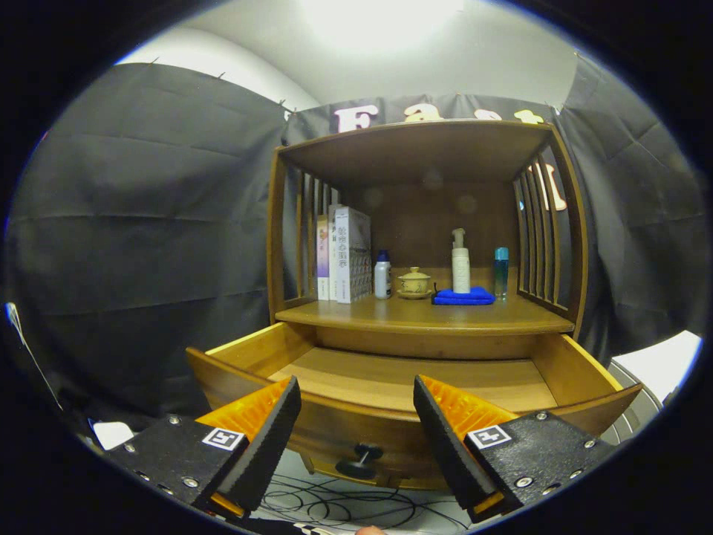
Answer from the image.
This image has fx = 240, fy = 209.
Which is farther out, the point at (x=431, y=151) or the pulled-out brown wooden drawer at (x=393, y=386)?
Answer:
The point at (x=431, y=151).
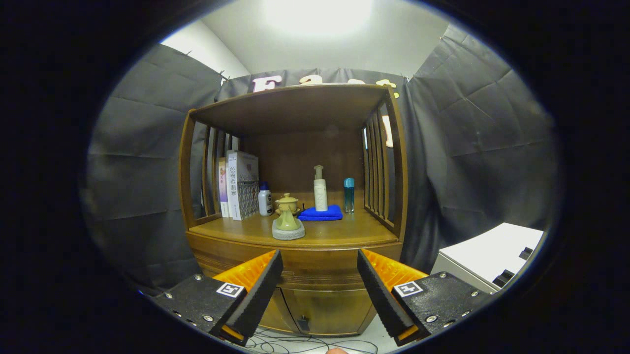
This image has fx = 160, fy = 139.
Which is farther out, the counter at (x=344, y=231) or the wooden cabinet at (x=315, y=290)?
Answer:
The counter.
